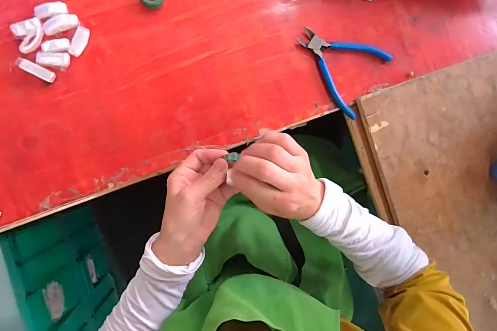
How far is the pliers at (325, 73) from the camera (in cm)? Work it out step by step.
Edge pixels: (304, 28), (355, 119)
Actual size across the line of sight ≈ 16.2 cm
Size in the image = √((355 − 304)² + (119 − 28)²) = 104 px
Focal length ≈ 290 px
Distance = focal length × actual size / size in the image = 290 × 16.2 / 104 = 45.2 cm
